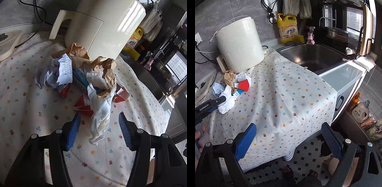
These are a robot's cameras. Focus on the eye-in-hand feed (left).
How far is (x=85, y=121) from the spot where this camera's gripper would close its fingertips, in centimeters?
3.3

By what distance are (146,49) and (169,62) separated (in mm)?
318

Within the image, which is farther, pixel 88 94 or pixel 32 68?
pixel 32 68

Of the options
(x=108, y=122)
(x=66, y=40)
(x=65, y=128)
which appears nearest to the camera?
(x=65, y=128)

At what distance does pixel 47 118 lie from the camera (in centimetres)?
12.2

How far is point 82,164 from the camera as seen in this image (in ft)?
0.33

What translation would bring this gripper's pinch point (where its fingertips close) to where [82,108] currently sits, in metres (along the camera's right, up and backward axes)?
(-0.027, 0.007, -0.020)

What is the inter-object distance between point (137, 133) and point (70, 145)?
0.06 metres

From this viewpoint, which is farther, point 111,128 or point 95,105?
point 111,128

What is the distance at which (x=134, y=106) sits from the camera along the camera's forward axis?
0.752ft

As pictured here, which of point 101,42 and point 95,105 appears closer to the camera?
point 95,105

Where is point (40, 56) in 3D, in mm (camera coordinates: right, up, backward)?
(-146, 98, -194)

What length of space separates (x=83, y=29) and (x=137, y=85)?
24.8cm

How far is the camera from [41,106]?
127mm

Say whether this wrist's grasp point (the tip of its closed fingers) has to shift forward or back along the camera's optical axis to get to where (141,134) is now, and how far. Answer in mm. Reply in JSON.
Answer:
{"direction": "back", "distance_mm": 66}

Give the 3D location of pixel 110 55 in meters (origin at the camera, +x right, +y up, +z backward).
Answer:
(0.056, 0.130, -0.281)

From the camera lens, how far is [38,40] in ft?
0.77

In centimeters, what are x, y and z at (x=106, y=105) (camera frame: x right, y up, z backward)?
(1.7, -1.6, -11.8)

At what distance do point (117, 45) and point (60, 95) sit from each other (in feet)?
0.76

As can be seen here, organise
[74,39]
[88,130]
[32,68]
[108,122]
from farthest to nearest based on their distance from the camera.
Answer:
1. [74,39]
2. [32,68]
3. [88,130]
4. [108,122]

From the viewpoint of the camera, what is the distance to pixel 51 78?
0.12 m

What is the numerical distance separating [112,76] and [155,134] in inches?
8.26

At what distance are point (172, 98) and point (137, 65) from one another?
1.365 feet

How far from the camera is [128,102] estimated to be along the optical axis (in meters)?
0.22

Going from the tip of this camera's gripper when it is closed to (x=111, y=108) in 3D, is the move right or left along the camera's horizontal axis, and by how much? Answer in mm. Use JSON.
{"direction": "right", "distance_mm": 33}

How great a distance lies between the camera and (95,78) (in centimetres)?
16.9

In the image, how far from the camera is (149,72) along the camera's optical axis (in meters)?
0.56
